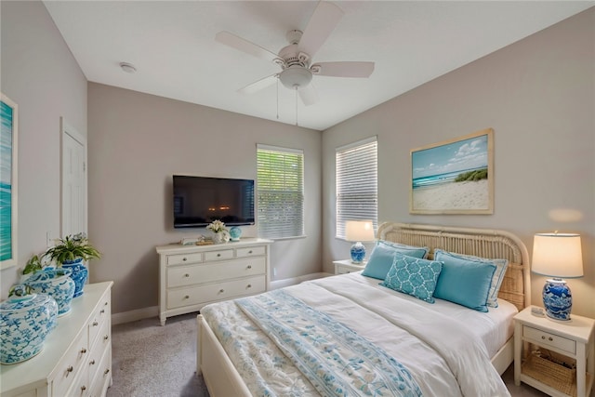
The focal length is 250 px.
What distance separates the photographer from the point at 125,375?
2.18m

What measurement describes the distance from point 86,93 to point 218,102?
1476 millimetres

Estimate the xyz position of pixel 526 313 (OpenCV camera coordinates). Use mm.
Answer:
(1845, 928, 2051)

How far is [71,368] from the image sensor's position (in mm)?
1181

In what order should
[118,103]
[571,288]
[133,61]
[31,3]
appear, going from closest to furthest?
1. [31,3]
2. [571,288]
3. [133,61]
4. [118,103]

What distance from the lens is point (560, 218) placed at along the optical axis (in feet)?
6.78

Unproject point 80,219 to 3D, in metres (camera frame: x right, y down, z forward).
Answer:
(-2.31, 0.23, 2.71)

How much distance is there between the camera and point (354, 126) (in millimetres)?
4121

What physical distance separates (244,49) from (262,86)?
0.51 m

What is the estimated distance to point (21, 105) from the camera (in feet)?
5.07

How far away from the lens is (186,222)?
344cm

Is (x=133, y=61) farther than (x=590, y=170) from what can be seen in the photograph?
Yes

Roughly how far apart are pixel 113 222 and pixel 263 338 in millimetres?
2605

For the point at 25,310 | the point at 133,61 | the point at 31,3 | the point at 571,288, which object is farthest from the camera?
the point at 133,61

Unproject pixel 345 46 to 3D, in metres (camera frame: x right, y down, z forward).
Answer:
(0.43, -1.38, 2.30)

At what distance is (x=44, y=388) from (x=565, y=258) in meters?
3.01

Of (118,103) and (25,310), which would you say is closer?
(25,310)

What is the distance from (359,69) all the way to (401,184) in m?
1.82

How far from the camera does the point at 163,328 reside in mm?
2979

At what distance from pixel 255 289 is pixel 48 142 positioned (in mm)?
2739

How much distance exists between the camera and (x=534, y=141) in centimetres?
221

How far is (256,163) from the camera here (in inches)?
163

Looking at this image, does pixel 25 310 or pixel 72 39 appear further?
pixel 72 39
